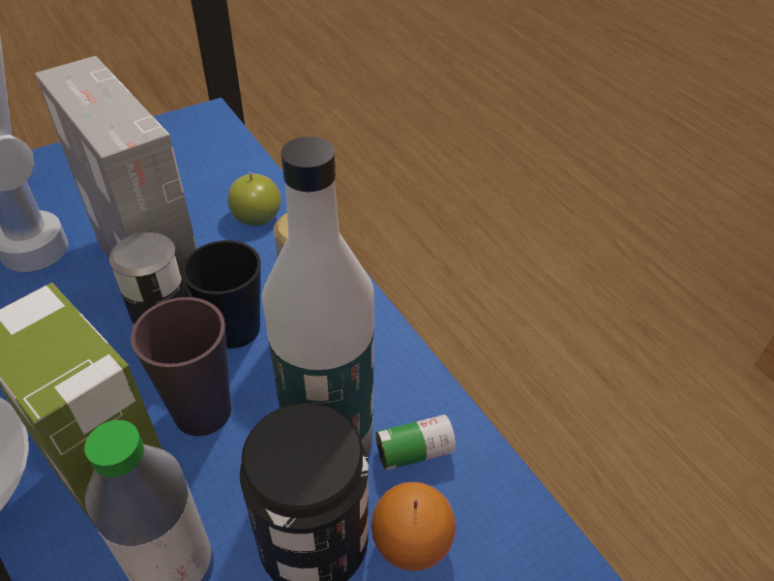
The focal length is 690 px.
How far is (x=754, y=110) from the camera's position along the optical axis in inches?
103.78

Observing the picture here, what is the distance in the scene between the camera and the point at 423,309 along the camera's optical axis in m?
1.889

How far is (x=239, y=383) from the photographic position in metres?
0.644

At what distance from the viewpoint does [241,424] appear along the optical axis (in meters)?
0.614

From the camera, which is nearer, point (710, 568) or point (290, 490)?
point (290, 490)

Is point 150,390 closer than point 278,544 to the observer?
No

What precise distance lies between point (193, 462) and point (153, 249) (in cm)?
18.3

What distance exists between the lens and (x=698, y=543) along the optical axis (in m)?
1.444

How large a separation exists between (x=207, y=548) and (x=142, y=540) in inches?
3.51

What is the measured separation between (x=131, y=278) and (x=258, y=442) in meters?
0.198

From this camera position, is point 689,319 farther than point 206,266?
Yes

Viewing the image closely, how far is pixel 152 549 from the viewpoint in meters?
0.437

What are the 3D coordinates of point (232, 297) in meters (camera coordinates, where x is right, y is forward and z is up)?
(-0.137, 0.611, -0.006)

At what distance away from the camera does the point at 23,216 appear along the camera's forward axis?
0.705 meters

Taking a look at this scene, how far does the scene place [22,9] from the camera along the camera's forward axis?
10.198 feet

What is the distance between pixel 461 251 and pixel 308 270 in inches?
65.06

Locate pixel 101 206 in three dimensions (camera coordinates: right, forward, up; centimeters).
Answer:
(-26.5, 64.1, 7.8)
